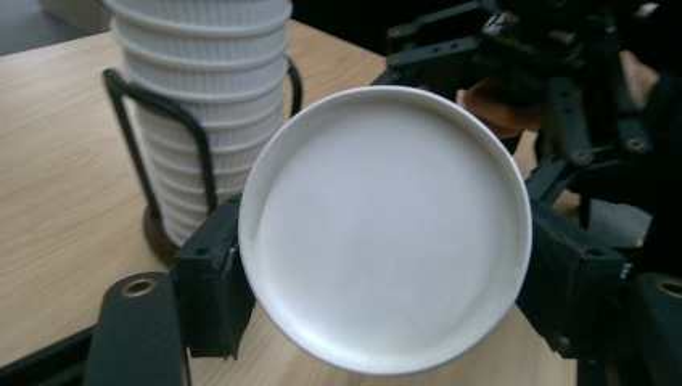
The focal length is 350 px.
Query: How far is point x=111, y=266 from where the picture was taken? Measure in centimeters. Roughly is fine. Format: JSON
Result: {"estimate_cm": 23}
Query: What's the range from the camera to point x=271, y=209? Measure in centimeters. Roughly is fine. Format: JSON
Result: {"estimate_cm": 8}
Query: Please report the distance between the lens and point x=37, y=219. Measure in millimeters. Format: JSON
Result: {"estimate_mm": 239}
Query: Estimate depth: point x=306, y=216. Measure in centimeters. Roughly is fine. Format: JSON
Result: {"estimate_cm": 7}
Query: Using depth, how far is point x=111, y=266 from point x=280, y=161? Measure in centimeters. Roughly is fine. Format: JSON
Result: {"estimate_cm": 21}
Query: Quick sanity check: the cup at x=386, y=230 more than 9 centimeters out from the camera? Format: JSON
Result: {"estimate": false}
